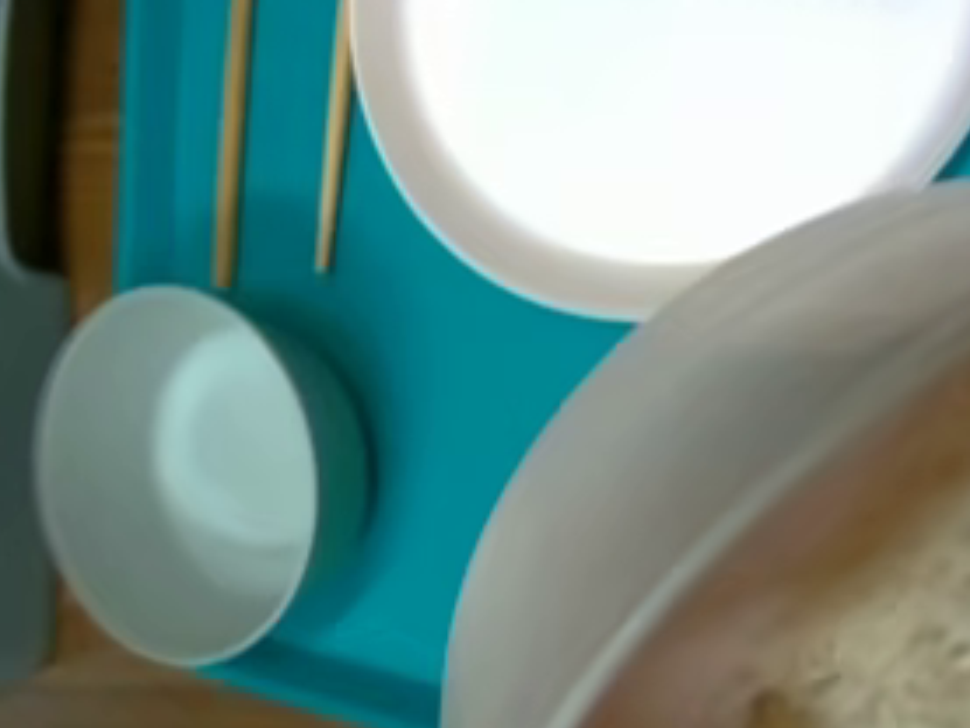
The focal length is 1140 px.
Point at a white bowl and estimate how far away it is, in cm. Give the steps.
Position in the image: (204, 460)
Endpoints: (70, 341), (297, 589)
Size in the image = √((297 − 70)² + (589 − 341)²) = 336 px
Actual size ≈ 11.3 cm
Depth = focal length × actual size / size in the image = 1140 × 11.3 / 336 = 38.3 cm
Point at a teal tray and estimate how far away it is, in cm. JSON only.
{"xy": [460, 358], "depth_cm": 35.7}
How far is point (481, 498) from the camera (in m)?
0.356
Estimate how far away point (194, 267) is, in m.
0.410
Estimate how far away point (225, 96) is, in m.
0.392
